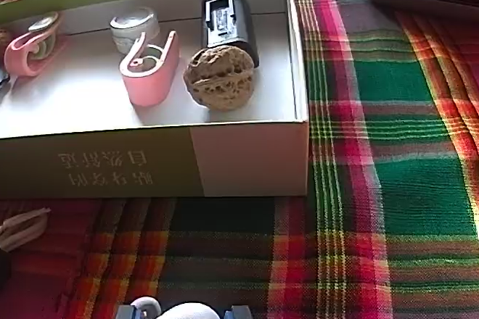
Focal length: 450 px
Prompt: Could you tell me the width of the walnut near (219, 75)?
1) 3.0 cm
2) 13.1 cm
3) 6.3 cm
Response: 1)

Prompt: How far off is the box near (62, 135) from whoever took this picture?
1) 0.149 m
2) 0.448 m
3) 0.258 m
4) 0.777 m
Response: 1)

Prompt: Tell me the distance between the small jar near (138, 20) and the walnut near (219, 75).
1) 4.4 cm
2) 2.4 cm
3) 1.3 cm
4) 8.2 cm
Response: 4)

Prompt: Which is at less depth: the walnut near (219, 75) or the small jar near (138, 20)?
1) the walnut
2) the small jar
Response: 1)

